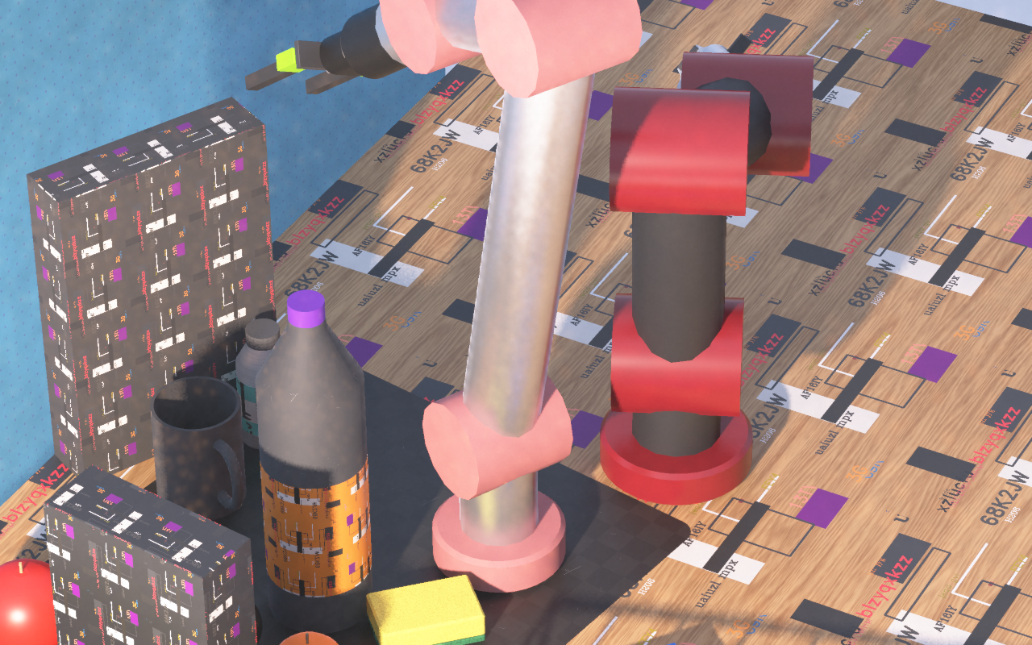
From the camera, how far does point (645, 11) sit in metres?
4.022

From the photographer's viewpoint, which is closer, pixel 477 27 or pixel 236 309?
pixel 477 27

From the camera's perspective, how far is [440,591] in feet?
10.635

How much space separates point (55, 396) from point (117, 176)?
23.7 cm

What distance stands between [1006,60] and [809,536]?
79.0 cm

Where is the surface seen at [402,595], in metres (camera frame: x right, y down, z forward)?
(-0.094, 0.227, 3.238)

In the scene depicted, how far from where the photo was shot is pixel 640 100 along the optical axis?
3.148m

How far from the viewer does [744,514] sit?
3.363m

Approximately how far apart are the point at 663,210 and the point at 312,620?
0.449 meters

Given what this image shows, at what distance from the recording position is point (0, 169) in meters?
3.647

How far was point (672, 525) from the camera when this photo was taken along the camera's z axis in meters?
3.352

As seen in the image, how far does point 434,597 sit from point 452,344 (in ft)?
1.274

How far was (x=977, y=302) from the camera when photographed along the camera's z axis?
3.609 m

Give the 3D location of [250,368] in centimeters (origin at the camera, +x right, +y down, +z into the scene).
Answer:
(-23.1, 4.0, 339.5)

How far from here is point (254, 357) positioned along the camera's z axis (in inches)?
133.56

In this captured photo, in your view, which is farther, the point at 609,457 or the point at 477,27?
the point at 609,457

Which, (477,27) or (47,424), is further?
(47,424)
